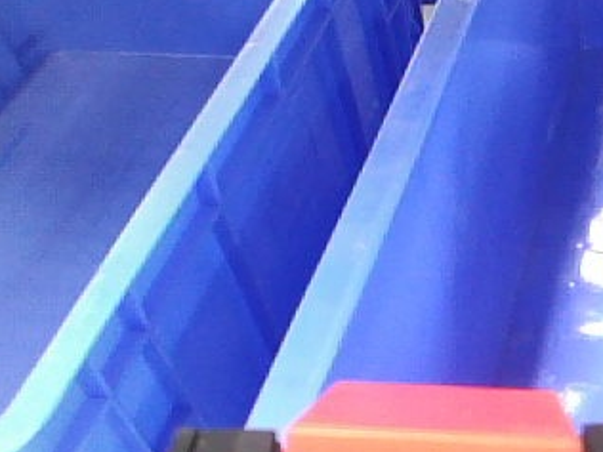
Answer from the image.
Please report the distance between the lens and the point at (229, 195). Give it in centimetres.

I'd estimate 38.4 centimetres.

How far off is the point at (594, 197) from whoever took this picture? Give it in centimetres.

Close to 51.5 centimetres.

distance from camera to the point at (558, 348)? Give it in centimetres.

Around 44.5 centimetres.

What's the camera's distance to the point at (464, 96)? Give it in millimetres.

Close to 377 millimetres.

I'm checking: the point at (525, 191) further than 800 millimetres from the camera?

no

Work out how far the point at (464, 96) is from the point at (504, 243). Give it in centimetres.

About 10.0 centimetres, straight-line.

